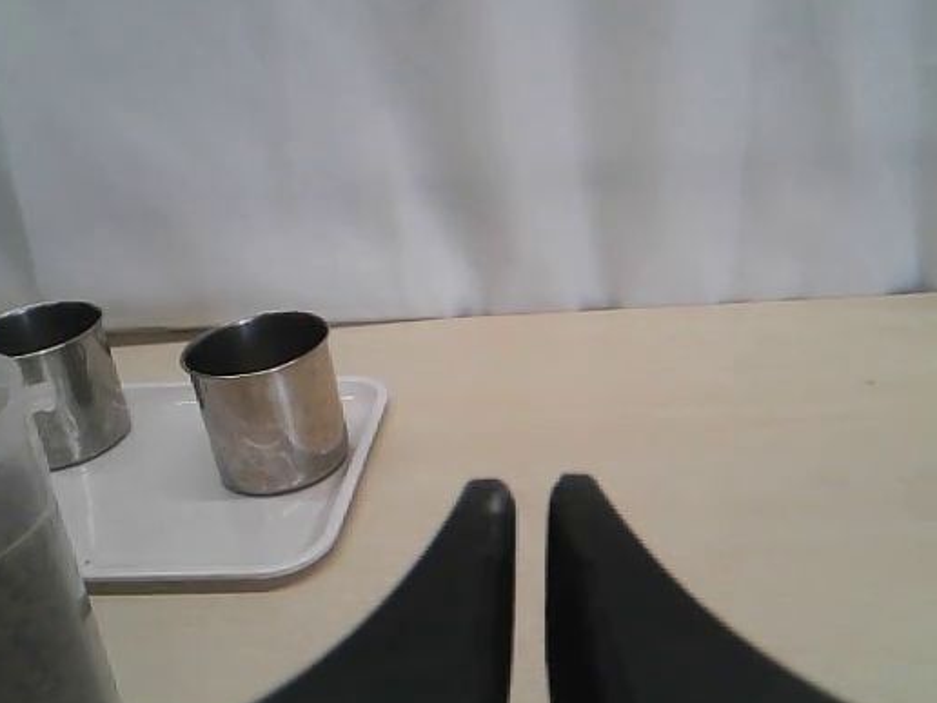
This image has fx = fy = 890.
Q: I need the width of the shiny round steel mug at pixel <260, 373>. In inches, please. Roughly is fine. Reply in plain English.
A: The width of the shiny round steel mug at pixel <260, 373> is 3 in.
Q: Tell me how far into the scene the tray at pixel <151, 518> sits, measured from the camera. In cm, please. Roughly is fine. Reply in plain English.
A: The distance from the camera to the tray at pixel <151, 518> is 50 cm.
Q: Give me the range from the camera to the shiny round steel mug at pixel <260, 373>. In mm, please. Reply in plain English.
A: The distance between the lens and the shiny round steel mug at pixel <260, 373> is 484 mm.
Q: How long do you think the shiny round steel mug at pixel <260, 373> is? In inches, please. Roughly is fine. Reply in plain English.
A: Taking its longest dimension, the shiny round steel mug at pixel <260, 373> measures about 4 in.
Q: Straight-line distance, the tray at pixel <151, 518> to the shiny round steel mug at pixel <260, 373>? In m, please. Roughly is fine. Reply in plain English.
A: Taking depth into account, the tray at pixel <151, 518> and the shiny round steel mug at pixel <260, 373> are 0.11 m apart.
